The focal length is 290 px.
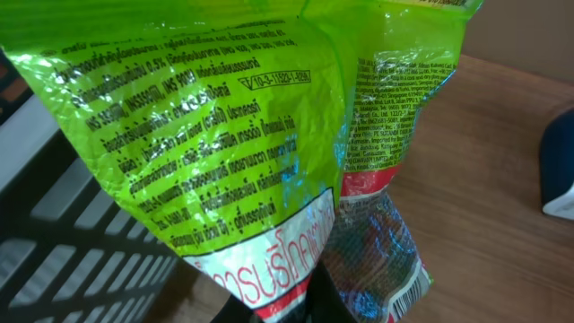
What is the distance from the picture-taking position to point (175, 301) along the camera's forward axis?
31.0 cm

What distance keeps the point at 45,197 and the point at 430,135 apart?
39.0cm

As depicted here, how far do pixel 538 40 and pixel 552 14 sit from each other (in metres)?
0.038

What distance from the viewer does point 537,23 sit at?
0.358 m

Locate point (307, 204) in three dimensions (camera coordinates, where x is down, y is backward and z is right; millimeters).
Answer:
(10, -67, 4)

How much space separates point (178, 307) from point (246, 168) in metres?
0.312

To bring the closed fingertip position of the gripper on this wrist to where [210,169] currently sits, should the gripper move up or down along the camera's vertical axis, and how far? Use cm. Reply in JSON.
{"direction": "up", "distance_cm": 3.2}

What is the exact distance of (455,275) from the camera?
1.019 feet

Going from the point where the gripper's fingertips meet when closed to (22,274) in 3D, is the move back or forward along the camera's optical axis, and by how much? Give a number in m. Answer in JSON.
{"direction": "forward", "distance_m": 0.019}

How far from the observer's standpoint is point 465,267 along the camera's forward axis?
313 mm

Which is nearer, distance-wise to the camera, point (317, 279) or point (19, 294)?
point (317, 279)

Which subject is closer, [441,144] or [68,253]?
[68,253]

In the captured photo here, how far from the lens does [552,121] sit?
350mm

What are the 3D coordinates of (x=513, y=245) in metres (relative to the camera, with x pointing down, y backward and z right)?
(0.093, -0.321, 0.252)

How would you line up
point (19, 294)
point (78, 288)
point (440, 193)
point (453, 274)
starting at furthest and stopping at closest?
point (440, 193), point (453, 274), point (78, 288), point (19, 294)

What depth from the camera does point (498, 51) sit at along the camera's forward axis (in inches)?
16.09

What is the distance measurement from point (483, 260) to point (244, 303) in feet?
1.142

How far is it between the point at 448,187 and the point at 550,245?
0.389 ft

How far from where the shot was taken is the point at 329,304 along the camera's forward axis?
0.061 metres

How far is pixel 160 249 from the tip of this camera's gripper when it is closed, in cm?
17.2

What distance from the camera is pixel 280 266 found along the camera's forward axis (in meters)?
0.062

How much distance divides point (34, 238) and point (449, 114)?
43.2 centimetres

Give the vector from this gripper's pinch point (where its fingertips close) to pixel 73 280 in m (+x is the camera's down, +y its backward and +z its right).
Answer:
(0.026, -0.050, -0.107)

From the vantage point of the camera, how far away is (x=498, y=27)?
14.97 inches

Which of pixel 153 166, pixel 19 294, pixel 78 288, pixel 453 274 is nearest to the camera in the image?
pixel 153 166

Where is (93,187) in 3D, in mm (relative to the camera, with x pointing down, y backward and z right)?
(11, -124, -84)
